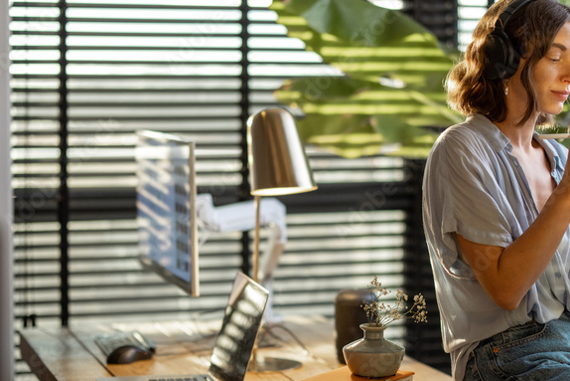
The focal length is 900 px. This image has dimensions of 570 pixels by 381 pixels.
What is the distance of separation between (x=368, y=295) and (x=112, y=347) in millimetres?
743

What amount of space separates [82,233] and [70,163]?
26 centimetres

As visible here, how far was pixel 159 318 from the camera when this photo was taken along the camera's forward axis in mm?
3413

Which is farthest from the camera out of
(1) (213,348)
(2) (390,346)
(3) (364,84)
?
(3) (364,84)

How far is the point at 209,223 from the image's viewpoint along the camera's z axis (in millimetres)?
2815

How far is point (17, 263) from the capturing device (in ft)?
10.8

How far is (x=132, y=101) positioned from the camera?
3.39 meters

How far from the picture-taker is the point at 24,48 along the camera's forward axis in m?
3.25

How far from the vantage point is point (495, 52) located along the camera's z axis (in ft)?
5.95

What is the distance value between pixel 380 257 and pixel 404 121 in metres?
0.66

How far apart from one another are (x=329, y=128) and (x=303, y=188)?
2.83 feet

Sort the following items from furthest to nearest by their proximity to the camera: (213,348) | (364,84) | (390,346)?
1. (364,84)
2. (213,348)
3. (390,346)

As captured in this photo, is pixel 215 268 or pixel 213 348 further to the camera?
pixel 215 268

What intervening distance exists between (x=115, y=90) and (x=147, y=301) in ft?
2.67

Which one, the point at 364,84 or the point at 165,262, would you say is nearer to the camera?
the point at 165,262

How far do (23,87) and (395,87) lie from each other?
1.37m

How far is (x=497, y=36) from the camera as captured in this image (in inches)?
71.9

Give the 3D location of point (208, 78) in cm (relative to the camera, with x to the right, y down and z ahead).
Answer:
(-30, -43, 347)

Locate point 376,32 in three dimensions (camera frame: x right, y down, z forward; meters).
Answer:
(0.31, -0.54, 3.08)

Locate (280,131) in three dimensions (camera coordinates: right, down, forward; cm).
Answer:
(-1, -16, 243)

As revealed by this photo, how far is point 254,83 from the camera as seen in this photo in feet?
11.6

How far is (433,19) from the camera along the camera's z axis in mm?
3656
